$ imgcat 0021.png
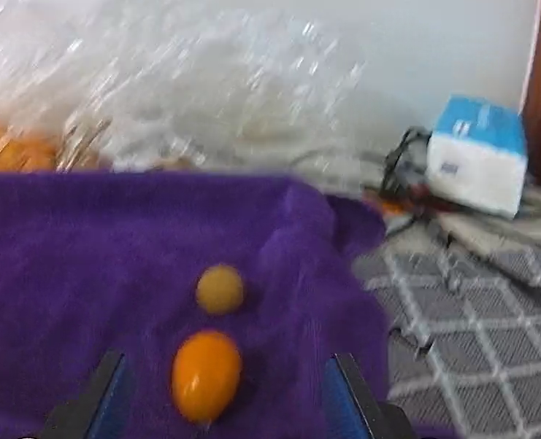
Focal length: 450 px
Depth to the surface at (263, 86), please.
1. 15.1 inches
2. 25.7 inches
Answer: 1
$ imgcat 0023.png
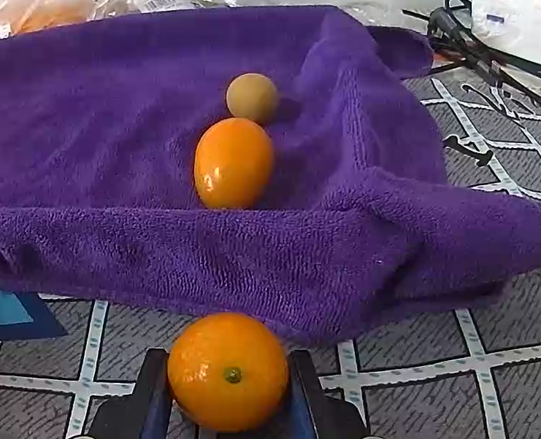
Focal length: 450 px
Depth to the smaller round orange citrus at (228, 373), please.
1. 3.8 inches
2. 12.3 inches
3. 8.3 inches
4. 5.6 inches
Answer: 1
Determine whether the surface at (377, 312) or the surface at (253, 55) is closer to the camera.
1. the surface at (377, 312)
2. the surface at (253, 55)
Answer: 1
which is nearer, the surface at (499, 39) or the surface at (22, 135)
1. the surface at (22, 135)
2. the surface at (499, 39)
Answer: 1
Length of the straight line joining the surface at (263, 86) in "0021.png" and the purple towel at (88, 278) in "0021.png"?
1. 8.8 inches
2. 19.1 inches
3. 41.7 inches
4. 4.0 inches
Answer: 1
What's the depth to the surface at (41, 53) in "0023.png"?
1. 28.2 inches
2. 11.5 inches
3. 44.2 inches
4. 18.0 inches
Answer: 2
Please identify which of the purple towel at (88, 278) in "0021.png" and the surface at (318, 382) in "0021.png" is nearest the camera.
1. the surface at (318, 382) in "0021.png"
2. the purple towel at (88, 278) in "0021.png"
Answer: 1
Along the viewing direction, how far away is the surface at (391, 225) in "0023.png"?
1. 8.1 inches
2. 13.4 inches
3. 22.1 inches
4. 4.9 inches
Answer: 4
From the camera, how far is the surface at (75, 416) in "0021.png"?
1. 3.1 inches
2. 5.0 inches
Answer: 1
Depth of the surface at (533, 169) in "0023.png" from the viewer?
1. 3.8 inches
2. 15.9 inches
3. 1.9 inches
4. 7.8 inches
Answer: 4
